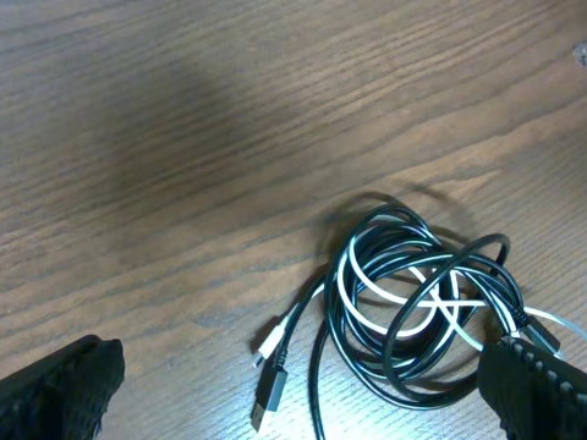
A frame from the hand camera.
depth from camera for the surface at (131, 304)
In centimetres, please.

In this image, the depth of the surface at (131, 304) is roughly 21.4 centimetres.

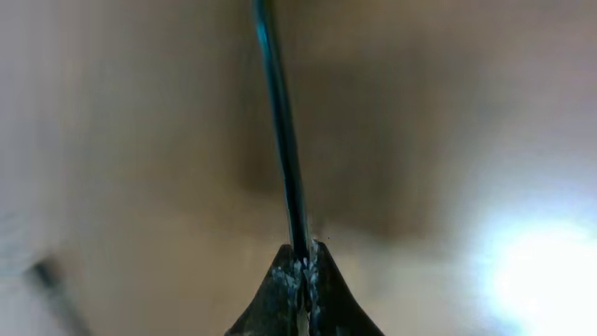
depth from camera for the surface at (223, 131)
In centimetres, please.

In this image, the depth of the surface at (223, 131) is roughly 13.4 centimetres.

